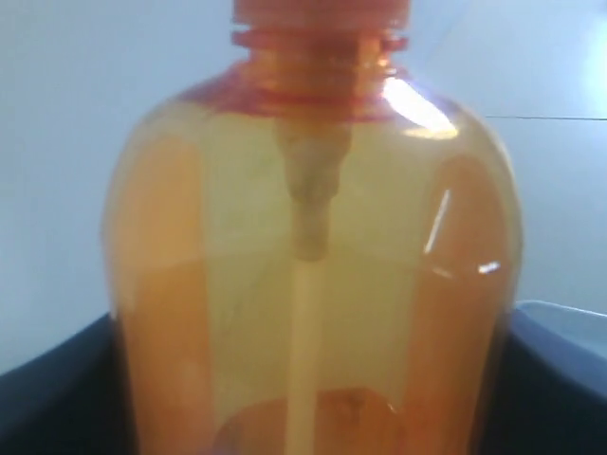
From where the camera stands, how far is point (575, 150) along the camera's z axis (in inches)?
26.39

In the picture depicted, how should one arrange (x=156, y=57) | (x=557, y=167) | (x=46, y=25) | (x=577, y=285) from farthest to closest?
(x=557, y=167) → (x=577, y=285) → (x=156, y=57) → (x=46, y=25)

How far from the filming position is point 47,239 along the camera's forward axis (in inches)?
14.35

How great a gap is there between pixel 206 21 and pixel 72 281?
0.255 metres

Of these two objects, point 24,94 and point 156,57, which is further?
point 156,57

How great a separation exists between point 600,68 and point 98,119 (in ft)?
2.609

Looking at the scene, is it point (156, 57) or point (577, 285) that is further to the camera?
point (577, 285)

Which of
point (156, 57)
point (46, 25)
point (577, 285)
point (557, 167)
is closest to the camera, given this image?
point (46, 25)

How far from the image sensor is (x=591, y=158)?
2.125ft

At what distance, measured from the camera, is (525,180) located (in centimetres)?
64.6

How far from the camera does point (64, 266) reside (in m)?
0.383

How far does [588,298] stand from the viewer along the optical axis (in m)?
0.487

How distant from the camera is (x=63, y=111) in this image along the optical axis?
1.167ft

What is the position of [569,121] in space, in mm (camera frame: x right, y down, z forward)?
(411, -130, 724)

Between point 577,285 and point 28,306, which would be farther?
point 577,285

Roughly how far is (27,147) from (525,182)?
0.590 m

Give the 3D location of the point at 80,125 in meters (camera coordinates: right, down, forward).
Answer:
(-0.174, -0.064, 0.370)

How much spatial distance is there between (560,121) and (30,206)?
723mm

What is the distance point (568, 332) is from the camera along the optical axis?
461 millimetres

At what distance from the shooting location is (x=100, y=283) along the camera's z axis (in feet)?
1.355

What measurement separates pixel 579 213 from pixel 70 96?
569 millimetres

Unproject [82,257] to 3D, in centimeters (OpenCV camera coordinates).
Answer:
(-18.3, 4.3, 39.5)

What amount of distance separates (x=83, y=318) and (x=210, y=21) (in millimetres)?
287
